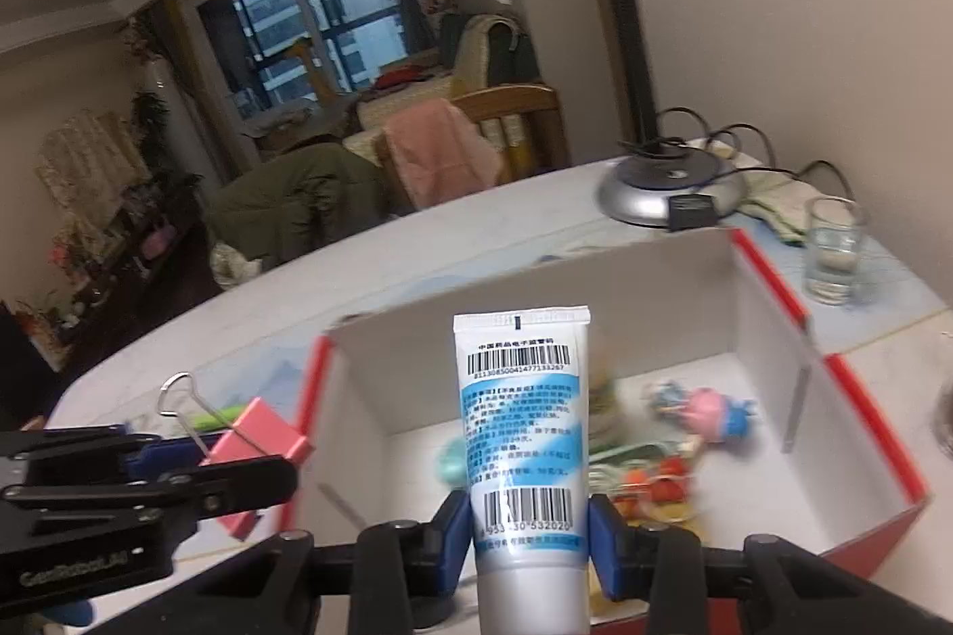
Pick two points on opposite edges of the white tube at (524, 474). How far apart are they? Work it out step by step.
Actual size: about 3.4 cm
Edges: (468, 478), (586, 470)
Apparent size = sqrt((586 - 468)^2 + (478 - 470)^2) = 118 px
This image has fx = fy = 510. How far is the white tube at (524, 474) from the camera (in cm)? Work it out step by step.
Depth = focal length * actual size / apparent size = 510 * 3.4 / 118 = 14.7 cm
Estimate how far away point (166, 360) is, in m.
0.598
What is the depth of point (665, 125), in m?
0.964
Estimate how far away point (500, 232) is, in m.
0.575
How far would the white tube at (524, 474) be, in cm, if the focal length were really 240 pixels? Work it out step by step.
Depth = focal length * actual size / apparent size = 240 * 3.4 / 118 = 6.9 cm
